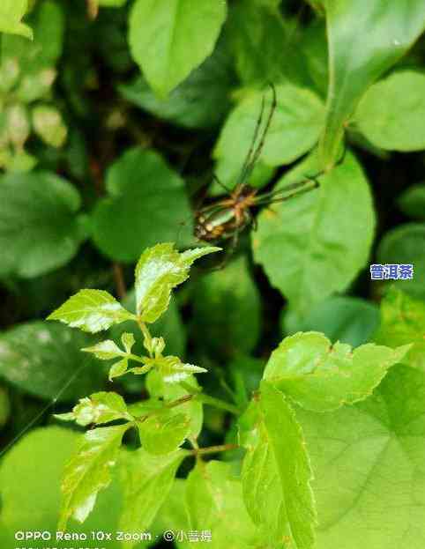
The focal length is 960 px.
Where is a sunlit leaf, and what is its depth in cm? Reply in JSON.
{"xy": [329, 370], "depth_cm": 20.1}
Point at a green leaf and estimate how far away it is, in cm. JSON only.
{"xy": [317, 233], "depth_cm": 24.5}
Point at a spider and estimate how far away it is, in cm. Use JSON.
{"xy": [245, 194], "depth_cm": 24.9}
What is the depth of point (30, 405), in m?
0.291
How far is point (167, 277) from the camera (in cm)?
19.8
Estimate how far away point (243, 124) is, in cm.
24.4
